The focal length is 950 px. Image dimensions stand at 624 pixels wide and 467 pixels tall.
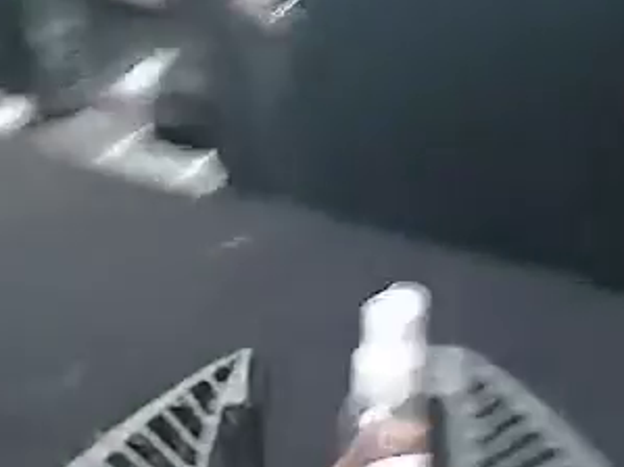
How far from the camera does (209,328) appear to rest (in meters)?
0.523

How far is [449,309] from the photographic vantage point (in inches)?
20.20

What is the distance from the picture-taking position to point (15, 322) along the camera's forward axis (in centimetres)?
54.6

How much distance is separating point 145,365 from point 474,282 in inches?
7.29

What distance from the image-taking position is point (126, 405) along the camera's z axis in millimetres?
485

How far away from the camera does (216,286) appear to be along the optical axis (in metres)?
0.549

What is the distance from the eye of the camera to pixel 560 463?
0.320 ft

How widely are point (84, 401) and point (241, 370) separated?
1.279 ft

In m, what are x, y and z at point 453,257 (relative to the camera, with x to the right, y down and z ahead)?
(0.082, 0.014, 0.546)

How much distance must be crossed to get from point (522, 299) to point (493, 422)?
41.9 centimetres

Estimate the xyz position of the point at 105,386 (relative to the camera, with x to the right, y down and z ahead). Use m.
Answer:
(-0.107, 0.079, 0.497)

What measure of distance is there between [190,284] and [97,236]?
0.085 metres

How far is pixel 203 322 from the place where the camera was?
0.526m

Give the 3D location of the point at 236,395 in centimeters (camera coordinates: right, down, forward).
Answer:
(-0.9, 2.0, 11.8)

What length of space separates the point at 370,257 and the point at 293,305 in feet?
0.189

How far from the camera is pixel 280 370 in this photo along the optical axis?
1.614ft

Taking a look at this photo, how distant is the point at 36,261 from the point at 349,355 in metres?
0.215

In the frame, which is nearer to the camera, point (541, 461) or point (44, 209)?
point (541, 461)

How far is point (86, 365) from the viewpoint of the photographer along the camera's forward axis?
1.674 ft
